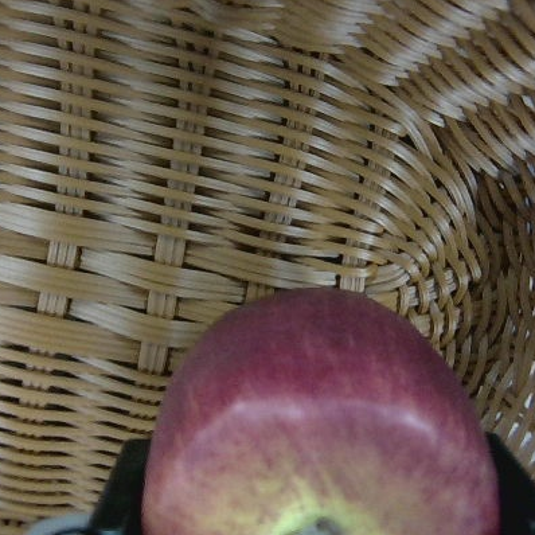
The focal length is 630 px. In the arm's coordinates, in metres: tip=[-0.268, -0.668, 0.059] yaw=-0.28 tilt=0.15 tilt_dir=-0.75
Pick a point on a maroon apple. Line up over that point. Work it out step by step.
Maroon apple: pixel (317, 433)
Going straight down, the gripper lands at: (276, 377)
Error right in the picture ≈ -0.007 m, ignoring height (the point only appears right of the landing spot because of the viewpoint)
Error up in the picture ≈ 0.030 m, ignoring height (the point only appears below the landing spot because of the viewpoint)
Picture right, in the arm's axes = (cos(yaw), sin(yaw)) = (cos(-0.28), sin(-0.28)) = (0.961, -0.276)
Picture up, in the arm's axes = (-sin(yaw), cos(yaw)) = (0.276, 0.961)
Move = error right × picture right + error up × picture up = -0.007 × (0.961, -0.276) + 0.030 × (0.276, 0.961) = (0.002, 0.031) m
Target = tip + move = (-0.268, -0.668) + (0.002, 0.031) = (-0.266, -0.637) m
Distance to move = √(0.002² + 0.031²) = 0.031 m
Lined up already (within 0.02 m)? 0.031 ≥ 0.02, so no
